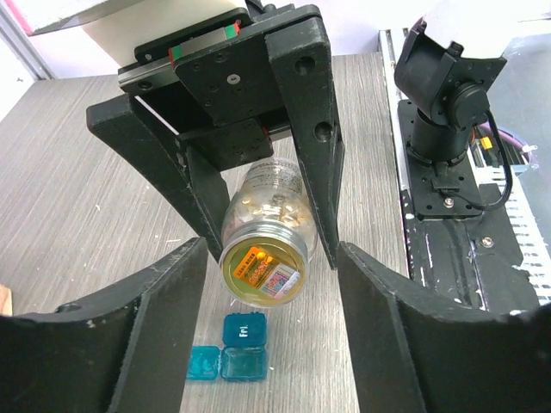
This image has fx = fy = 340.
### Do you know how far the fingertips are from the bottle at column 269, row 227? A rough figure will do.
1 cm from the fingertips.

